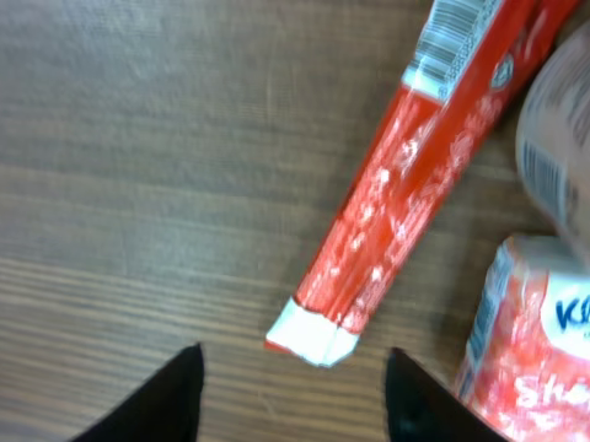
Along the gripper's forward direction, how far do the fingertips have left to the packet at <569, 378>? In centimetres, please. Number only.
1.4
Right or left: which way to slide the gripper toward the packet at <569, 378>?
right
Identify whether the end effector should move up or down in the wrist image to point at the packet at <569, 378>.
down
